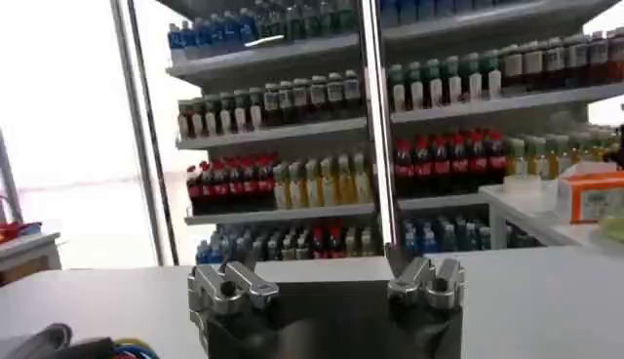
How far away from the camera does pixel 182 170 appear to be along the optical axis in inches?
86.39

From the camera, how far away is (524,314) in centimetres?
40.3

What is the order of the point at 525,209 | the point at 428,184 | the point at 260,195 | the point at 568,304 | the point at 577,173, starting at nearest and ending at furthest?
1. the point at 568,304
2. the point at 577,173
3. the point at 525,209
4. the point at 428,184
5. the point at 260,195

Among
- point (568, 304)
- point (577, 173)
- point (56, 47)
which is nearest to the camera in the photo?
point (568, 304)

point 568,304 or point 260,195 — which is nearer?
point 568,304

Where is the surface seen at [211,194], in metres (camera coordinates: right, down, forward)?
(-0.485, 0.041, 1.498)

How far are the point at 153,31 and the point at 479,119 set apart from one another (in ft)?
6.645

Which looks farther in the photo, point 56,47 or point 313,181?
point 56,47

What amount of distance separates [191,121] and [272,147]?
0.427 meters

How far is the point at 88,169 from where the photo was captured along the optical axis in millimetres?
2387

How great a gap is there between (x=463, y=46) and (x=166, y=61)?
177.8 cm

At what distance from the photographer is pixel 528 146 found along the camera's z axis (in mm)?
1240

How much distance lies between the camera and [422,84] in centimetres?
130.9

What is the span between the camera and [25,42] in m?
2.313

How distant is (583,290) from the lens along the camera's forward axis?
1.449 ft

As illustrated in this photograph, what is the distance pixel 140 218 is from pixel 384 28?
207.2cm

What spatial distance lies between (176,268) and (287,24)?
1134mm

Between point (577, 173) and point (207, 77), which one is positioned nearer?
point (577, 173)

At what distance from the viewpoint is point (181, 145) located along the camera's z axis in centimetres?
151.3

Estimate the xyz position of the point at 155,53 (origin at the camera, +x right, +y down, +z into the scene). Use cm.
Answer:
(-104.9, -86.7, 209.9)

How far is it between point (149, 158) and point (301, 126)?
1.387m

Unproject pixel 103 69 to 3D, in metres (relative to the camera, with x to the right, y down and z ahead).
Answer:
(-1.475, -0.806, 2.225)

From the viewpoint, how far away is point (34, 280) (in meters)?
0.733
